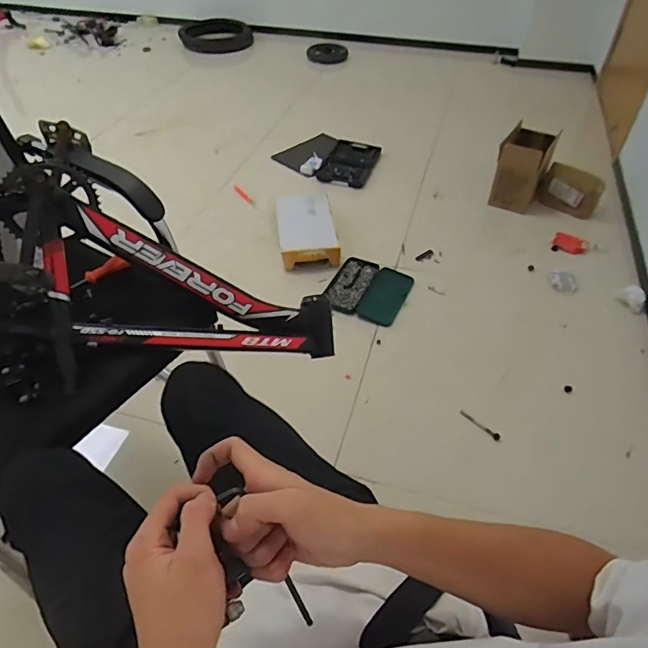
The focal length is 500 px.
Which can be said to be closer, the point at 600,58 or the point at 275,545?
the point at 275,545

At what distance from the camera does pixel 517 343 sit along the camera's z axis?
1.467 m

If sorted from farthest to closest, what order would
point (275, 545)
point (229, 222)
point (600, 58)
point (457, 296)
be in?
point (600, 58), point (229, 222), point (457, 296), point (275, 545)

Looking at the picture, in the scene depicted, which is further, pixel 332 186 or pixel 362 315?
pixel 332 186

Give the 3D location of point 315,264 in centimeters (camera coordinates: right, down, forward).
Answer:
(-2.6, -19.7, 164.0)

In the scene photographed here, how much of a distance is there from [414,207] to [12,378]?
145.9 cm

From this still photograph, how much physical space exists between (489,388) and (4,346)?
1165 mm

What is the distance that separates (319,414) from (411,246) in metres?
0.736

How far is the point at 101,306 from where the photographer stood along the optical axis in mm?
938

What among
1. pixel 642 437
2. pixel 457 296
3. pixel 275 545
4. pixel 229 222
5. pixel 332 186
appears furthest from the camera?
pixel 332 186

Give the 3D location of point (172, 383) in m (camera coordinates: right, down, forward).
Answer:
(-0.222, 0.087, 0.729)

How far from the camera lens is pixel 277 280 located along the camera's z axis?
5.555ft

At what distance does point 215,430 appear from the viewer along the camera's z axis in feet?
2.374

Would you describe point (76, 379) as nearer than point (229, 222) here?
Yes

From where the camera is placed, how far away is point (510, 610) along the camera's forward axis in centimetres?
38.8

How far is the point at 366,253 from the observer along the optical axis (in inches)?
72.00

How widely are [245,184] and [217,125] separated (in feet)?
1.693

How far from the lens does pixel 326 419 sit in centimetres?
129.7

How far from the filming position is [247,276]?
1.739m

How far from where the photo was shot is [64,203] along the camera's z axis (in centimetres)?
81.2

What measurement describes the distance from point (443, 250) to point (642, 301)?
23.79 inches

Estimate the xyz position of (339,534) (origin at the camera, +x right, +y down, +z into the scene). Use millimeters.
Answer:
(10, 142, 335)

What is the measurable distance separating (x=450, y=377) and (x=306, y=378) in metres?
0.447
